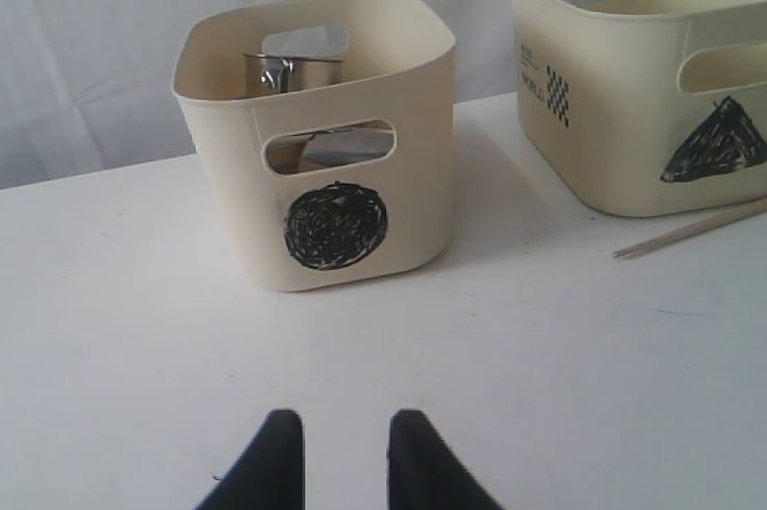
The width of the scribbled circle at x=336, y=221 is 6.9 cm.
